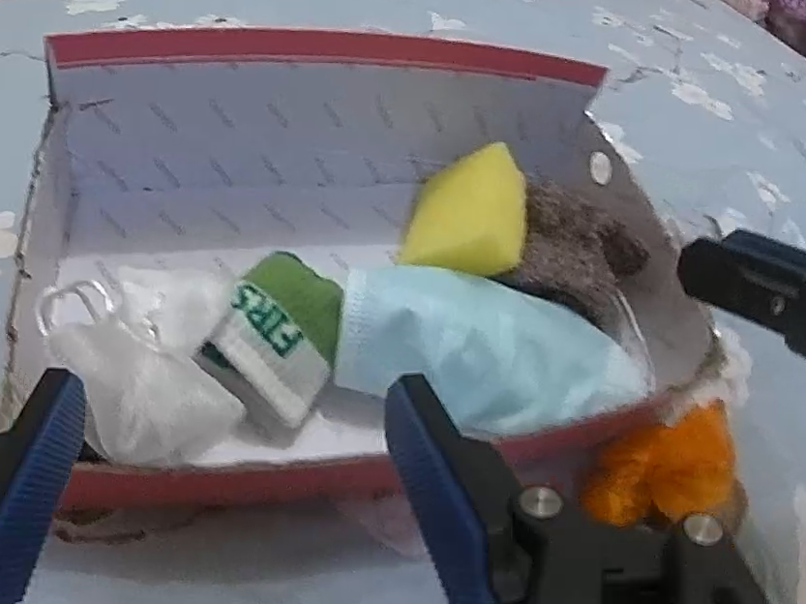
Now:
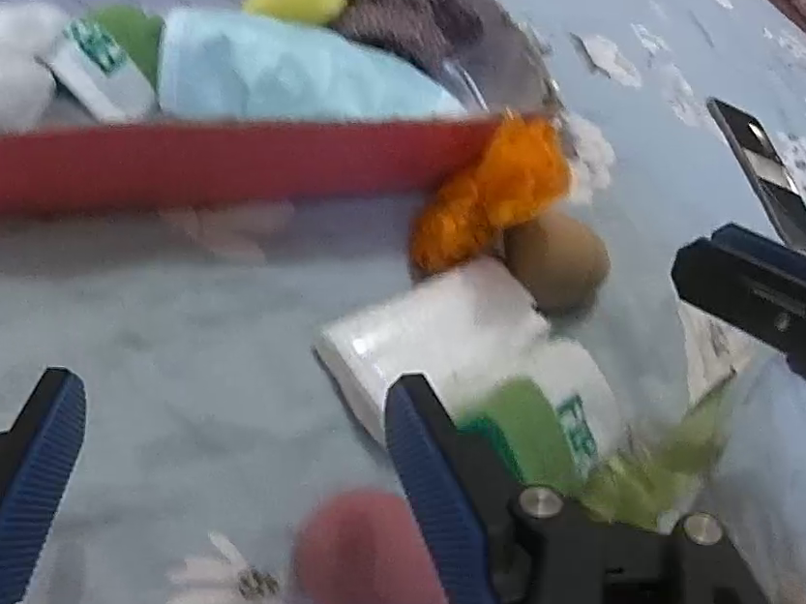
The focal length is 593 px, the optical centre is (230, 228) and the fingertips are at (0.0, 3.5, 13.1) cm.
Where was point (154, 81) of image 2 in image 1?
[331, 360]
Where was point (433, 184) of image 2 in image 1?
[599, 444]
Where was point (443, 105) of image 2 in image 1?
[614, 366]
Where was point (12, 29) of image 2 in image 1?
[178, 319]
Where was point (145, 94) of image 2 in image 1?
[321, 373]
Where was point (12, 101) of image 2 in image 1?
[195, 432]
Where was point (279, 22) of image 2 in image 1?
[456, 278]
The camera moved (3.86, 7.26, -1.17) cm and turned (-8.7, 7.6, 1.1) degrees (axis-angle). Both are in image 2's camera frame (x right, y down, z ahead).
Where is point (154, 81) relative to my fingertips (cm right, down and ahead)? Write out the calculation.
Match in image 1: (331, 360)
Lens distortion: small
Without the rotation = (331, 360) rotated by (8.7, -7.6, -1.1) degrees = (252, 266)
Parallax in y = 266 - 81 = 185 px
Pixels from centre = 266 - 228 = 38 px
Depth = (focal length * move down - pixels from centre * move ahead) / parallax = (593 * 7.26 - 38 * (-1.17)) / 185 = (4305.18 - (-44.46)) / 185 = 4349.64 / 185 = 23.5 cm
Right of the camera: about -3.1 cm
Down from the camera: about -6.0 cm
From the fingertips = (right, down, depth) - fingertips = (-3.1, -6.0, 23.5) - (0.0, 3.5, 13.1) = (-3.1, -9.5, 10.4) cm
If I closed now, would that point be between the fingertips? no
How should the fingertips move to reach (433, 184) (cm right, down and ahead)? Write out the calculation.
Match in image 1: (599, 444)
Lens distortion: too large to triangulate
Depth by eye: about 23.9 cm
Right of the camera: about 8.6 cm
Down from the camera: about -1.9 cm
From the fingertips = (right, down, depth) - fingertips = (8.6, -1.9, 23.9) - (0.0, 3.5, 13.1) = (8.6, -5.4, 10.8) cm
If I closed now, would that point be between the fingertips? no
